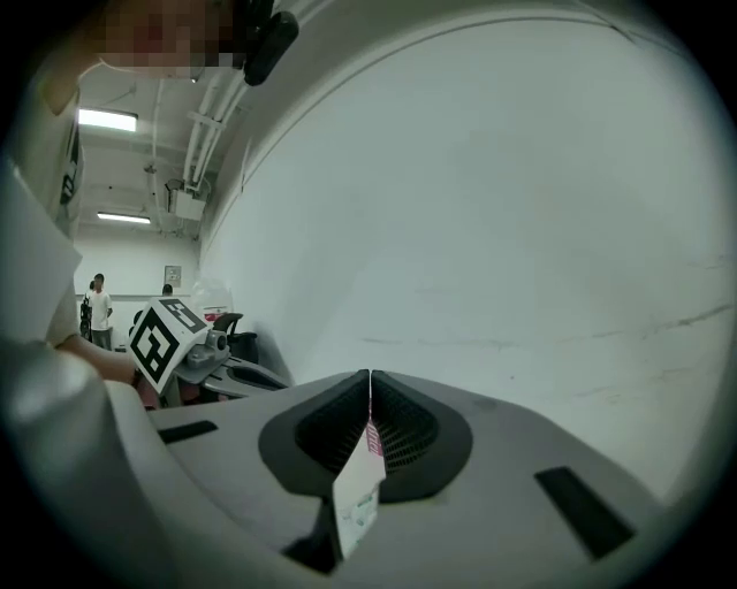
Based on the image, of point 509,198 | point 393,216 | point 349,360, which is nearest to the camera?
point 509,198

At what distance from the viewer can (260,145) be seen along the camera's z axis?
1006 mm

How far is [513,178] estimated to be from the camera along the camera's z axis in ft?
0.778

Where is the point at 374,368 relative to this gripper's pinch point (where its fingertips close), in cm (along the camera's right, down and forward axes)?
(1.8, 14.3, 30.7)

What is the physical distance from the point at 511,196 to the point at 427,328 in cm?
30.4

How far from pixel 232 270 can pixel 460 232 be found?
1544 mm

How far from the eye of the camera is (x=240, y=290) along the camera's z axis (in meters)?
1.023

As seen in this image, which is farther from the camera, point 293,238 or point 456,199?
point 293,238

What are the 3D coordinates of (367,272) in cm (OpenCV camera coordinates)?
(-0.6, -4.6, 42.5)

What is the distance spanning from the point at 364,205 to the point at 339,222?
3.74 inches

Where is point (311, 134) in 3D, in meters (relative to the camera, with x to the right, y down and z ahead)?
(-0.261, -0.696, 0.594)

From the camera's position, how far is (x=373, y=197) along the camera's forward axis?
414 millimetres

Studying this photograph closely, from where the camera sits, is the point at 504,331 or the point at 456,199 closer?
the point at 504,331

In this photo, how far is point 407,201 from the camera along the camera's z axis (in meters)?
0.363

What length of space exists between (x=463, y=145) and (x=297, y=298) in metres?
0.656

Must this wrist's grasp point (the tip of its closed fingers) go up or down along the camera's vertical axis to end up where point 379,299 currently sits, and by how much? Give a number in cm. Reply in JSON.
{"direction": "up", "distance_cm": 3.2}

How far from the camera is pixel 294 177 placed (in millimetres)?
641

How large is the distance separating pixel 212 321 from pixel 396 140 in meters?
1.502

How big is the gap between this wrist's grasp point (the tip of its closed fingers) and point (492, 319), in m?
0.279

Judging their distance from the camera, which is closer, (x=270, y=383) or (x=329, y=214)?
(x=270, y=383)

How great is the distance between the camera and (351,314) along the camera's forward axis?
1.491 feet

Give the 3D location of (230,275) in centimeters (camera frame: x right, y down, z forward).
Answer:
(-113.3, -12.3, 119.0)

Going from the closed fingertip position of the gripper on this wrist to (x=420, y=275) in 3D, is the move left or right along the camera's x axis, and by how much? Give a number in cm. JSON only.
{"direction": "right", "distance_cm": 11.1}

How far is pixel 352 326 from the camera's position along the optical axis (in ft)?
1.486

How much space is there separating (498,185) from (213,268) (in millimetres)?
2764

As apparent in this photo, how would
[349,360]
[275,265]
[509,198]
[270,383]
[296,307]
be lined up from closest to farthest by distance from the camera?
[270,383], [509,198], [349,360], [296,307], [275,265]

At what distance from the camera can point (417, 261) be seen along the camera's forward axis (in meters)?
0.353
